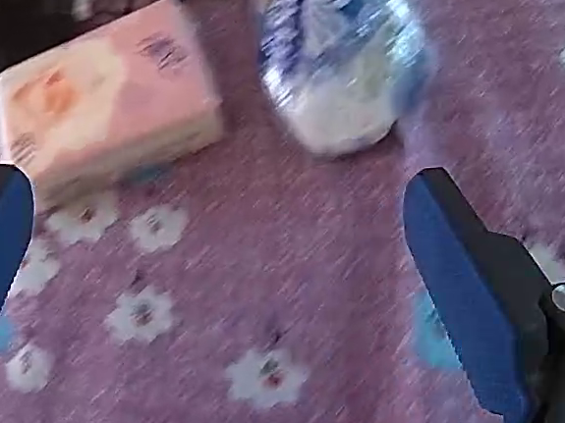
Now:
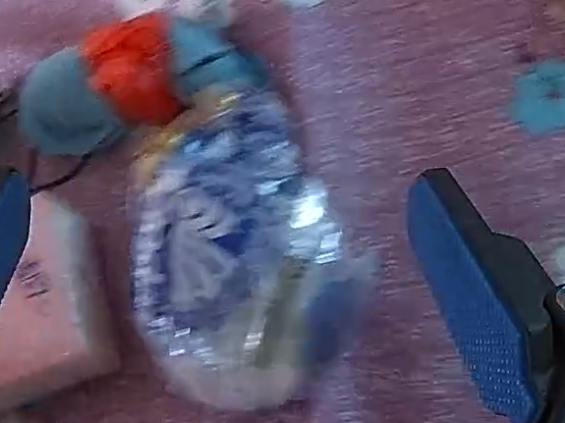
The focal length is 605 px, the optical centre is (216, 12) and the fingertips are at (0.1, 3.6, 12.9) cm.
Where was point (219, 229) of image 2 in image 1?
[342, 1]
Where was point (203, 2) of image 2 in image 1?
out of view
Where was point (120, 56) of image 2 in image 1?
out of view
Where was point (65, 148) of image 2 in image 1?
out of view
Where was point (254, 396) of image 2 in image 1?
[357, 134]
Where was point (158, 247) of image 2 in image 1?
[293, 13]
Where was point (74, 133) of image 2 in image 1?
out of view
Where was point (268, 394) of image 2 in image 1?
[370, 131]
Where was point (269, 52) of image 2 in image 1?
out of view
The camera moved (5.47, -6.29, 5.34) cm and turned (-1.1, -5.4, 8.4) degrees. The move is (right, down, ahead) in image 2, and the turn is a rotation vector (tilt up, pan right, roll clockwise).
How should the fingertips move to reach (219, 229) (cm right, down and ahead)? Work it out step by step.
Match in image 1: (342, 1)
Lens distortion: small
Corrected for the turn = (342, 1) rotated by (1.1, 5.4, -8.4) degrees = (399, -34)
Parallax in y = -34 - 229 = -263 px
Pixels from centre = -34 - 12 = -46 px
Depth = (focal length × move down - pixels from centre × move ahead) / parallax = (605 × (-6.29) - (-46) × 5.34) / (-263) = (-3805.45 - (-245.64)) / (-263) = -3559.81 / (-263) = 13.5 cm
Right of the camera ≈ 0.1 cm
Down from the camera ≈ 5.1 cm
From the fingertips = (right, down, depth) - fingertips = (0.1, 5.1, 13.5) - (0.1, 3.6, 12.9) = (0.0, 1.5, 0.6) cm
Between the fingers? maybe
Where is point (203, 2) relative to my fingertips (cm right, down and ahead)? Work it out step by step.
Match in image 1: out of view, so can't triangulate
Estimated depth ≈ 20.8 cm
Right of the camera = (x - centre x) × depth / focal length = (203 - 216) × 20.8 / 605 = -0.4 cm
Down from the camera = (y - centre y) × depth / focal length = (2 - 12) × 20.8 / 605 = -0.3 cm
From the fingertips = (right, down, depth) - fingertips = (-0.4, -0.3, 20.8) - (0.1, 3.6, 12.9) = (-0.5, -3.9, 7.9) cm
Between the fingers? no
